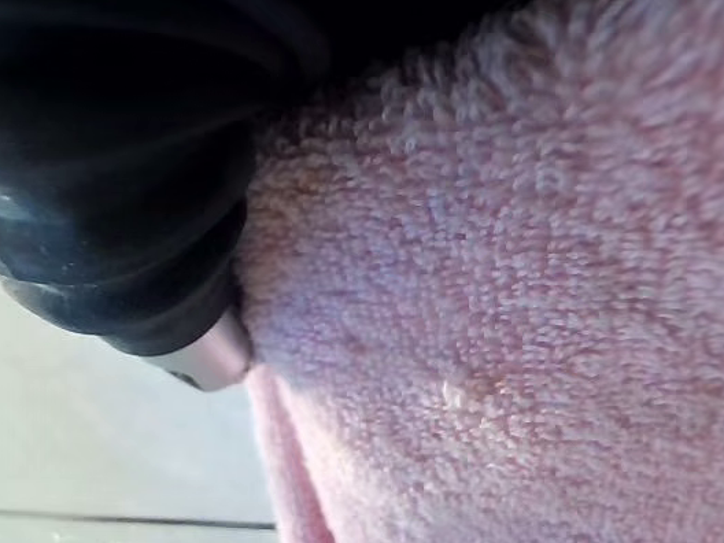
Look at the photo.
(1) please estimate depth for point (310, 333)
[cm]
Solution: Around 7.8cm
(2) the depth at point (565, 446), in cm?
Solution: Around 7.5cm
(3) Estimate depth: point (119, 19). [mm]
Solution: Around 38mm
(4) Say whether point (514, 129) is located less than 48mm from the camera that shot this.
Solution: No
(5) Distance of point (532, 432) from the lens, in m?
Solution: Around 0.074m
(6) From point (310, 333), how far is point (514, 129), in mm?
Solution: Around 55mm
